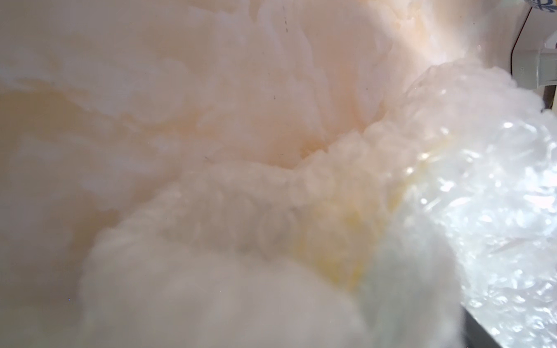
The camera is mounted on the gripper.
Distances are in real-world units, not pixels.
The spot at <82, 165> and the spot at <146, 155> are 1.3 centimetres apart.
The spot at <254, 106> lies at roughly 9.5 centimetres from the camera.
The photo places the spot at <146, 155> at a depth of 8.0 centimetres.
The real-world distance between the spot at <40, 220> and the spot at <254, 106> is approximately 6.0 centimetres.
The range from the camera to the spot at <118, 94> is 7.3 centimetres.
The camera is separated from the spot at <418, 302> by 6.1 centimetres.
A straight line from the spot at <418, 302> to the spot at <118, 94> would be 8.5 centimetres long.
